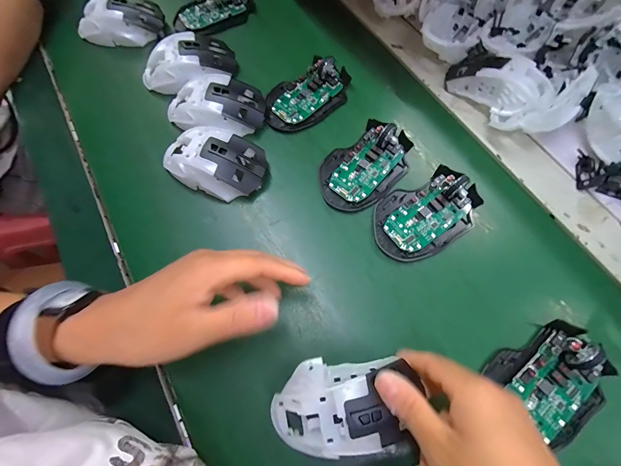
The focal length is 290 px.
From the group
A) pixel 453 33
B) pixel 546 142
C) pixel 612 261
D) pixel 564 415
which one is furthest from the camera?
pixel 453 33

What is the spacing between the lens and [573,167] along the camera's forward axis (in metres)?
0.319

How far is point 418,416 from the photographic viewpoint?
0.178 meters

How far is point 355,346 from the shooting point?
0.256 meters

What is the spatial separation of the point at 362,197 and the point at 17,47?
45.9cm

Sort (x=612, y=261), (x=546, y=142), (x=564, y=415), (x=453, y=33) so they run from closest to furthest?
1. (x=564, y=415)
2. (x=612, y=261)
3. (x=546, y=142)
4. (x=453, y=33)

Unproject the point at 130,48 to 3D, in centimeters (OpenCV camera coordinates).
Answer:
(-23.7, -24.3, 38.5)

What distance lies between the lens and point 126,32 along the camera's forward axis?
1.235 feet

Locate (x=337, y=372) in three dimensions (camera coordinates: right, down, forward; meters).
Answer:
(0.022, 0.110, 0.230)

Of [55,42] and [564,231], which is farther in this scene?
[55,42]

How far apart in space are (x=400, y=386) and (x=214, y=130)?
11.05 inches

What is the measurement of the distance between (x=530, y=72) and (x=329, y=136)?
22.2 centimetres

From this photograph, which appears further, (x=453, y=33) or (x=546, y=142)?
(x=453, y=33)

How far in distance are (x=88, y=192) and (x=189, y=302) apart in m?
0.217

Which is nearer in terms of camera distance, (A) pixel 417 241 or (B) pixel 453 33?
(A) pixel 417 241

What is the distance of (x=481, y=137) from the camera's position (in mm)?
333

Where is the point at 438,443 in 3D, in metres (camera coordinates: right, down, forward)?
(0.072, 0.118, 0.164)

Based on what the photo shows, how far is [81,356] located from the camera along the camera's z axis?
17.0cm

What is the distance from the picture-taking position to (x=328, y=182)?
12.07 inches

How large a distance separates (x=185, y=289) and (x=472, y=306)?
0.814 feet

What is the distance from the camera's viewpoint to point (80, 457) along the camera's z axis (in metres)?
0.162

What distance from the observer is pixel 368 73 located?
1.191 feet

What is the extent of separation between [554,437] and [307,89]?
40.0cm
